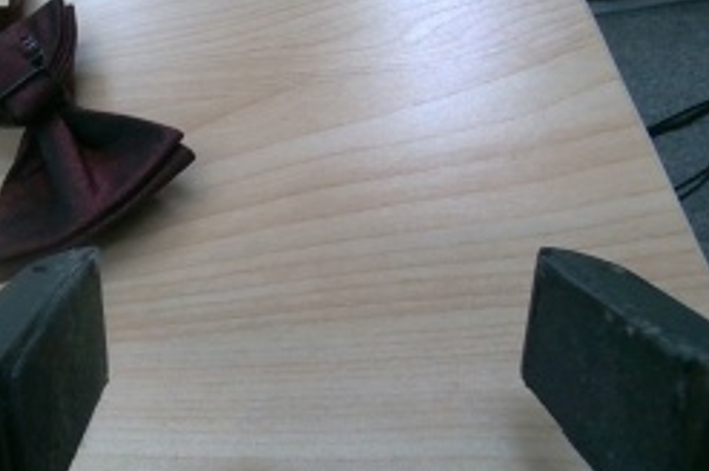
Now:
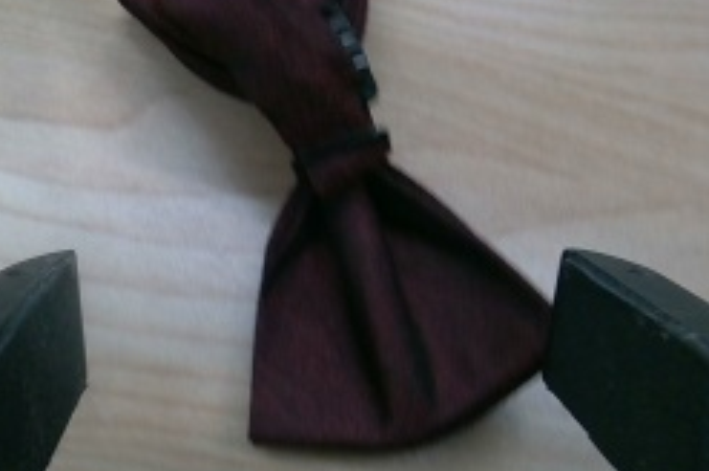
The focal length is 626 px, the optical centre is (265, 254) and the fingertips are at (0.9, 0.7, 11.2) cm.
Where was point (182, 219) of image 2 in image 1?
out of view
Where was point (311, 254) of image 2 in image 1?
[31, 170]
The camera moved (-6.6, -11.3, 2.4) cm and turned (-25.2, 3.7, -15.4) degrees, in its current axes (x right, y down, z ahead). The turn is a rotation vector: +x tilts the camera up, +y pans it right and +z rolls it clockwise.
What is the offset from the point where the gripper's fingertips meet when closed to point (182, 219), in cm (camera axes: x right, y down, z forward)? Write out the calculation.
In image 1: out of view, so can't triangulate
Depth ≈ 13.4 cm
Right of the camera = (x - centre x) × depth / focal length = (182 - 265) × 13.4 / 626 = -1.8 cm
Down from the camera = (y - centre y) × depth / focal length = (219 - 254) × 13.4 / 626 = -0.7 cm
From the fingertips = (right, down, depth) - fingertips = (-1.8, -0.7, 13.4) - (0.9, 0.7, 11.2) = (-2.7, -1.4, 2.2) cm
Would the fingertips close on that exact spot? no
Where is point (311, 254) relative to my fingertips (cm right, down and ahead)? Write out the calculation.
In image 1: (31, 170)
Lens distortion: small
Without the rotation = (31, 170) rotated by (25.2, -3.7, 15.4) degrees = (10, -242)
Parallax in y = -242 - 254 = -496 px
Pixels from centre = -242 - 254 = -496 px
Depth = (focal length × move down - pixels from centre × move ahead) / parallax = (626 × (-11.3) - (-496) × 2.4) / (-496) = (-7073.8 - (-1190.4)) / (-496) = -5883.4 / (-496) = 11.9 cm
Right of the camera = (x - centre x) × depth / focal length = (311 - 265) × 11.9 / 626 = 0.9 cm
Down from the camera = (y - centre y) × depth / focal length = (254 - 254) × 11.9 / 626 = 0.0 cm
From the fingertips = (right, down, depth) - fingertips = (0.9, 0.0, 11.9) - (0.9, 0.7, 11.2) = (0.0, -0.7, 0.7) cm
Would the fingertips close on that exact spot? maybe
